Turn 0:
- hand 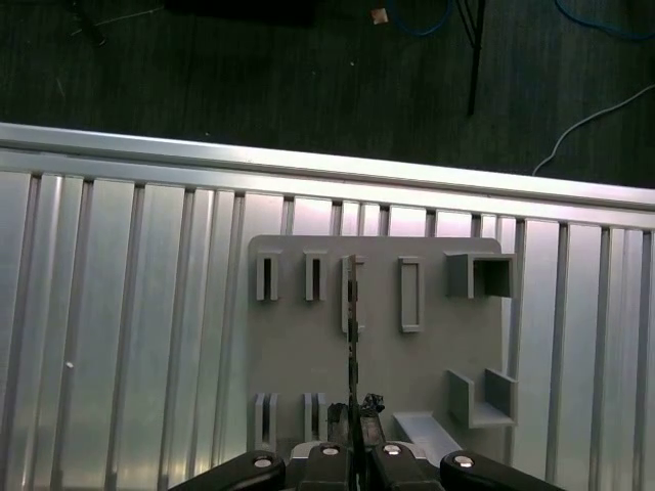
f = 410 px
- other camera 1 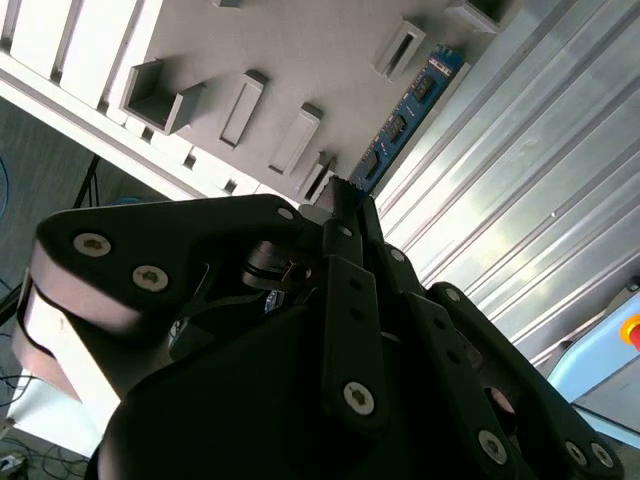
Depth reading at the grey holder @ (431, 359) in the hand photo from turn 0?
12.9in, roughly.
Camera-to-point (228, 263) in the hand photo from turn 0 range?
12.8in from the camera.
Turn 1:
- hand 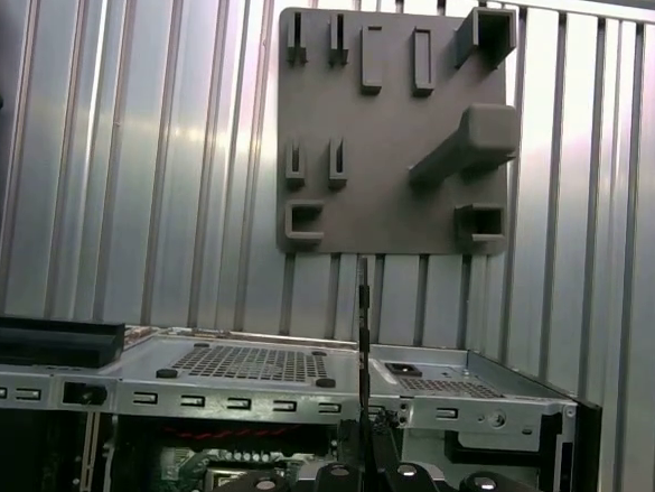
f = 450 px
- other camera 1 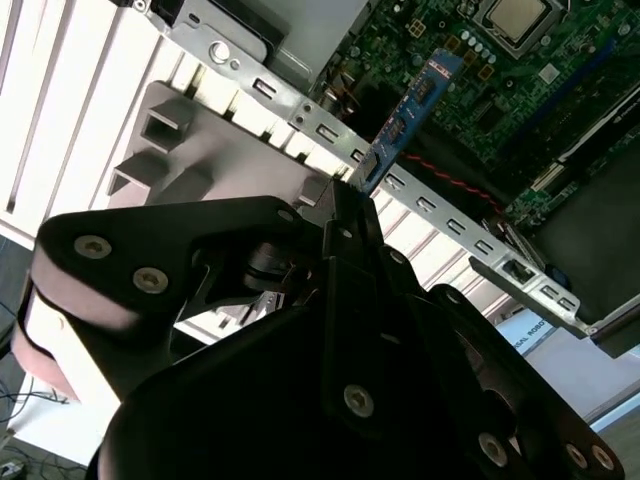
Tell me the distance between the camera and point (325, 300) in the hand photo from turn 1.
15.2in.
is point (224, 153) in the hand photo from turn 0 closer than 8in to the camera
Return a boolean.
False
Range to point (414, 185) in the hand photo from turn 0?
Roughly 13.6in from the viewpoint.
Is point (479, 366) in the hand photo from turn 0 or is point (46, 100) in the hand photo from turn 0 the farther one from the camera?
Farther: point (46, 100) in the hand photo from turn 0
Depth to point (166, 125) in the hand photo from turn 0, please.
That's 44.4in.
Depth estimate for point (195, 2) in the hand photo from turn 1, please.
Maybe 15.5in.
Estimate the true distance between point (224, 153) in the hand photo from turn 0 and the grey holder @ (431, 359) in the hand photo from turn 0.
They're about 9.3in apart.
